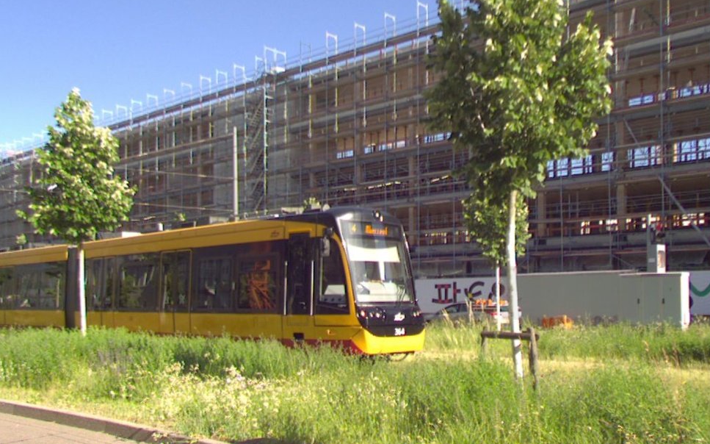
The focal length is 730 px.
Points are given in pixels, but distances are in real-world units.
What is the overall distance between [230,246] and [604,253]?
100 ft

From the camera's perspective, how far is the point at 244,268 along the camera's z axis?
68.2 ft

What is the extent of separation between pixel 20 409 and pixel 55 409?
1.39 ft

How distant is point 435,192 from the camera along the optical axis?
63.3 m

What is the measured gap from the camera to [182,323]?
18506 mm

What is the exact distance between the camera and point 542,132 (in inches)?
297

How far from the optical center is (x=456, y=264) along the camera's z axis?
50559 millimetres

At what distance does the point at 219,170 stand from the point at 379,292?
56.7 metres

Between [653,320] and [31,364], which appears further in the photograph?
[653,320]

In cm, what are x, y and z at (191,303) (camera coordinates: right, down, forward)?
(-411, 202, 1846)

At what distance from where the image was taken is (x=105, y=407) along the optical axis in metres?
9.06

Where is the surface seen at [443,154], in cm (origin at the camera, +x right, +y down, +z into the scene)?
(638, -469, 5340)

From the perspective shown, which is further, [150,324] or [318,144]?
[318,144]

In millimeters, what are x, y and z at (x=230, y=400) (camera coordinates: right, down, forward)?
(-1513, 2104, 8777)

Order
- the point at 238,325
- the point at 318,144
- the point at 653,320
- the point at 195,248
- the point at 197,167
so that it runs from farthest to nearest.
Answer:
the point at 197,167
the point at 318,144
the point at 653,320
the point at 195,248
the point at 238,325

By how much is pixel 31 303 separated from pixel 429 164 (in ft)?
119

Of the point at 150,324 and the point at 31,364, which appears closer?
the point at 31,364

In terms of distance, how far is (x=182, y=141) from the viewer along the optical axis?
79.0m

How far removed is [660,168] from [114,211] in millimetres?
35497

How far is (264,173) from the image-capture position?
204 feet

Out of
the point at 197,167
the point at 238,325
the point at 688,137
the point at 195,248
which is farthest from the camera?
the point at 197,167

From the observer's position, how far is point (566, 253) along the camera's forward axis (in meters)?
43.9

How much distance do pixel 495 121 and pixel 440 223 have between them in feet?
166
